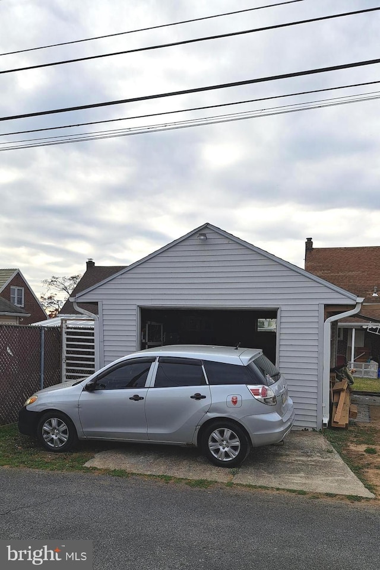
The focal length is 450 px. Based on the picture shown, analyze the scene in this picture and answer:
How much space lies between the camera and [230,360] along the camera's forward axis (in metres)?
6.39

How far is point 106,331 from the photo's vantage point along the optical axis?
32.8 ft

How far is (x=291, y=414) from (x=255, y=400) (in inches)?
43.0

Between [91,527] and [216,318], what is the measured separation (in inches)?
551

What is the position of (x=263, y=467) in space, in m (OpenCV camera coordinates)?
(1.03, 2.55, 6.30)

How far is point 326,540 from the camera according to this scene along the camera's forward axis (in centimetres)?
407

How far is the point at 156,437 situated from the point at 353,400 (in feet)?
28.9

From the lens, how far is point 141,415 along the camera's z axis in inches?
254

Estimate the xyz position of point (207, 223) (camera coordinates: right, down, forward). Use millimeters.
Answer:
(370, -1291, 9492)

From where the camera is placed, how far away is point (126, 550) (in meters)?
3.79

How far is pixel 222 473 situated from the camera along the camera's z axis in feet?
19.6

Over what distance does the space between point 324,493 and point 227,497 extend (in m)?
1.19

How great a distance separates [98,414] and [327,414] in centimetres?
460

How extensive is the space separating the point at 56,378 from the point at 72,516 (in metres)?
6.82

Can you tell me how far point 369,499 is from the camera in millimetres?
5180

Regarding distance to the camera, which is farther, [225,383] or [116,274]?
[116,274]

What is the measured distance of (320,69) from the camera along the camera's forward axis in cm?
684

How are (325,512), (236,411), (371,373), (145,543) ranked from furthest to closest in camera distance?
(371,373)
(236,411)
(325,512)
(145,543)

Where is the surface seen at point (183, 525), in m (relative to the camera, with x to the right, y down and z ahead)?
(-0.07, 2.31, 4.31)

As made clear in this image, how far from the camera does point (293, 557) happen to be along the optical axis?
373cm

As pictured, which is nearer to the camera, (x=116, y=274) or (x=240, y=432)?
(x=240, y=432)

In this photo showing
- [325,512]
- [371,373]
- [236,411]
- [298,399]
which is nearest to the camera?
[325,512]

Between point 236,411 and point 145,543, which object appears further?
point 236,411
